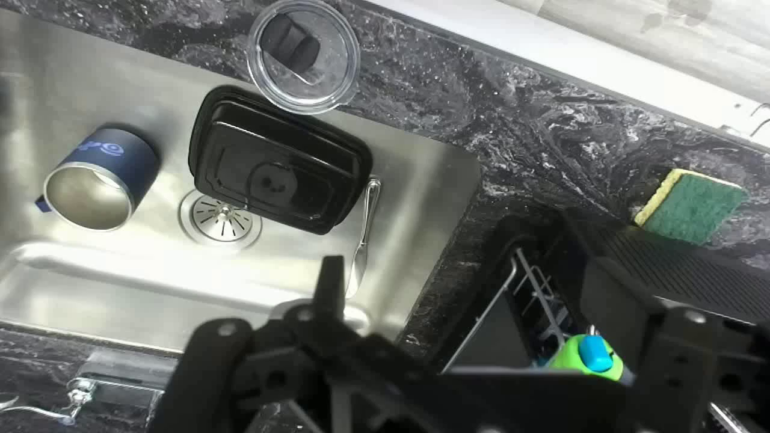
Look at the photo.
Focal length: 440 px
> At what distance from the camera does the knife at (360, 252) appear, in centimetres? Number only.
68.9
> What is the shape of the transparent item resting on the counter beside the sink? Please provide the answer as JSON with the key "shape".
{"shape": "round"}
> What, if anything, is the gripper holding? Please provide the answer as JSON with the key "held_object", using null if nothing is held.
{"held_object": null}
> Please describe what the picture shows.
The picture shows an overhead view of a metal kitchen sink containing several items, surrounded by a dark patterned countertop, with a black gripper visible at the lower edge.
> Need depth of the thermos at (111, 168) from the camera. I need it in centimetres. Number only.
49.9
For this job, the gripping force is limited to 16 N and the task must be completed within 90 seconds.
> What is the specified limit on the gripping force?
The gripping force is limited to 16 N.
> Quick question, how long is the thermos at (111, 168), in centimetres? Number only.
13.0
